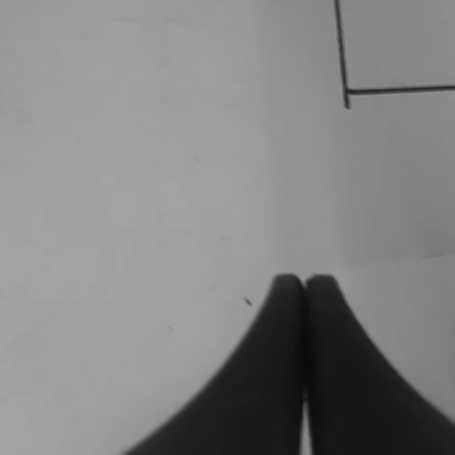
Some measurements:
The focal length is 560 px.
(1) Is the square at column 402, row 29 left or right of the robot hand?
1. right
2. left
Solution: 1. right
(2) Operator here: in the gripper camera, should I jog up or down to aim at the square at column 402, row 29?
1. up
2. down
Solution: 1. up
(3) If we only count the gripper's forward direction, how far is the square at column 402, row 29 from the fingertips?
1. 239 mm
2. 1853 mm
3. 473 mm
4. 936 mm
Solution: 1. 239 mm
